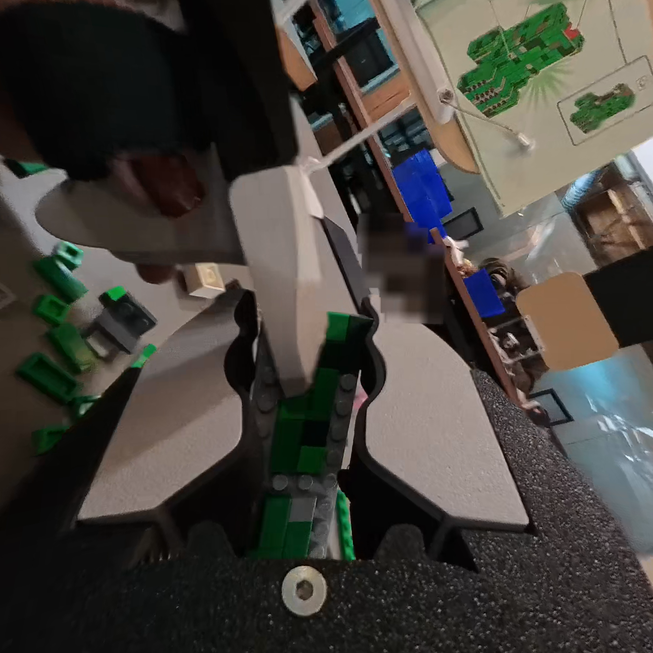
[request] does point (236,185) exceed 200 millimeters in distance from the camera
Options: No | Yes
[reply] No
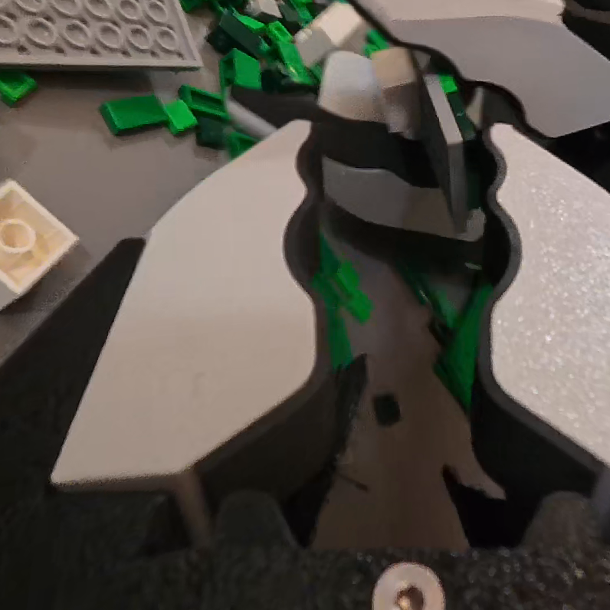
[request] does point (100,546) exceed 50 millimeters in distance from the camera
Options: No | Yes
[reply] Yes
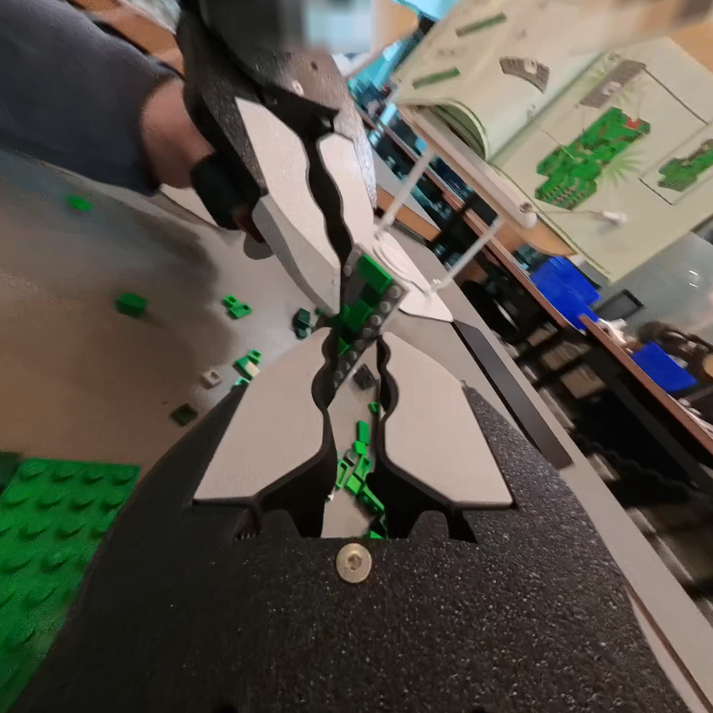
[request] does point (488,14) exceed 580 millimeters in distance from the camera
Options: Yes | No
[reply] No
